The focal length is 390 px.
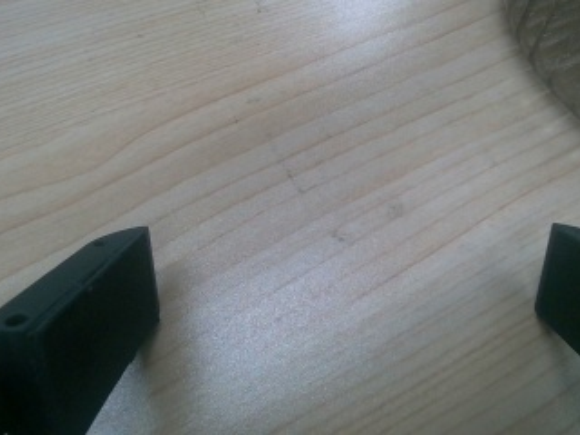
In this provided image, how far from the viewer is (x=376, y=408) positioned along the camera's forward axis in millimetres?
88

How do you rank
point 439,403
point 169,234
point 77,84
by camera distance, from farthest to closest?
1. point 77,84
2. point 169,234
3. point 439,403

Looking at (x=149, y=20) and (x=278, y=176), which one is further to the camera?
(x=149, y=20)

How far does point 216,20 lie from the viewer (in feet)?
0.475

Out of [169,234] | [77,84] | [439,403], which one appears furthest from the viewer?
[77,84]

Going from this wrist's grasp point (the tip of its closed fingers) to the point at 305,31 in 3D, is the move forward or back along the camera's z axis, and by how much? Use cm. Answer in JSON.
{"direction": "forward", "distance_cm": 2.8}

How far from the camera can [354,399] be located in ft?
0.292

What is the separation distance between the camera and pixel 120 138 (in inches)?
4.84

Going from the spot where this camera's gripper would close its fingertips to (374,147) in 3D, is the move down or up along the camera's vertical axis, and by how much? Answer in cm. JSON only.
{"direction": "up", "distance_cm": 2.9}

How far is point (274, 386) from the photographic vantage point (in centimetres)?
9.1

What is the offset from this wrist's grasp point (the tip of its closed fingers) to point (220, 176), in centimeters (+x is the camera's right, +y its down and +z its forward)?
(-3.4, -1.9, 0.3)

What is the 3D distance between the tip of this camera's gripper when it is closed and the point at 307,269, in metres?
0.015

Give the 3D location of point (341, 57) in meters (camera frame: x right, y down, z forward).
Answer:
(0.018, -0.055, 0.135)

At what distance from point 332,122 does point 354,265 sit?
0.047m

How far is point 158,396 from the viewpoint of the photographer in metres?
0.092

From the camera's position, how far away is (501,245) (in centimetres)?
10.3

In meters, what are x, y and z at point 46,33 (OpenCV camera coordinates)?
(-0.088, -0.066, 0.144)

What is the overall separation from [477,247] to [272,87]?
80mm

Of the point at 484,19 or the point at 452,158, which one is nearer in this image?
the point at 452,158

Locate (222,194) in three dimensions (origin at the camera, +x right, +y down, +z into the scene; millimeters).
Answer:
(-19, -6, 113)

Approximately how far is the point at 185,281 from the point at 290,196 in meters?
0.037

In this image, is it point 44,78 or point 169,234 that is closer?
point 169,234

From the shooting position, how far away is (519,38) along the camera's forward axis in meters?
0.133

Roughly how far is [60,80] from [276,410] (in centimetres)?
12.5

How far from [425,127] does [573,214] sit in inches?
1.90

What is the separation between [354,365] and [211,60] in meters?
0.108

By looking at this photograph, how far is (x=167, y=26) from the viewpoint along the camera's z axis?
144mm
